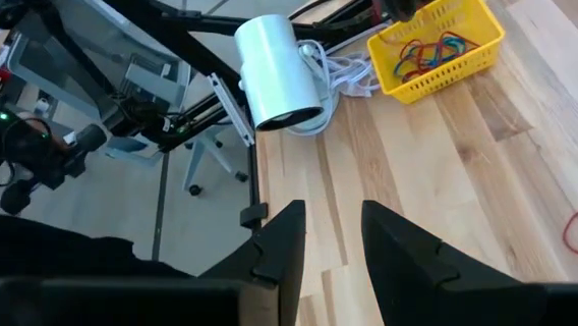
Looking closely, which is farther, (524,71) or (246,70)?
(246,70)

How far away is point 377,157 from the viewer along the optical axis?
18.59 inches

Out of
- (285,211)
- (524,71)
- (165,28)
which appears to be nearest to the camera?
(285,211)

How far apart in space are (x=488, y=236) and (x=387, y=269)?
0.340m

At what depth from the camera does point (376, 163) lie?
47.0 cm

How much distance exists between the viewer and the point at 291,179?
55.3 cm

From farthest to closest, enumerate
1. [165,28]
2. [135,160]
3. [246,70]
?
[135,160] > [165,28] > [246,70]

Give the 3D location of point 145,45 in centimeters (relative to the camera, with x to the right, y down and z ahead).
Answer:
(-69.1, -56.6, 160.2)

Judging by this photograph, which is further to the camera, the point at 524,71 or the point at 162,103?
the point at 162,103

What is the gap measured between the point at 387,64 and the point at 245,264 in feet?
1.592

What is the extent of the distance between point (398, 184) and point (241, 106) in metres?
0.372

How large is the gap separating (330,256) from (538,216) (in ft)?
0.820

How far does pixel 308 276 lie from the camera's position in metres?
0.467

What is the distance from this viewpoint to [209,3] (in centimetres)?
296.3

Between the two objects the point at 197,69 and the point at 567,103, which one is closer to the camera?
the point at 567,103

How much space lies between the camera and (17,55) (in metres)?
1.156

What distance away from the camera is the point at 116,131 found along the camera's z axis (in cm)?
70.8

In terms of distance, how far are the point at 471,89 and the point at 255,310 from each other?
468 mm

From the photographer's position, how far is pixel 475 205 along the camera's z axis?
0.372 meters

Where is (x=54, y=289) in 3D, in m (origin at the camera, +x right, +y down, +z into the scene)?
(-0.025, 0.013, 0.036)

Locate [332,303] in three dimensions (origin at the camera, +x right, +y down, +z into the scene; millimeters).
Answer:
(57, 182, 432)

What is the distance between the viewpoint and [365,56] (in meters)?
0.541

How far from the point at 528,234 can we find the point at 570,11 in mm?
282
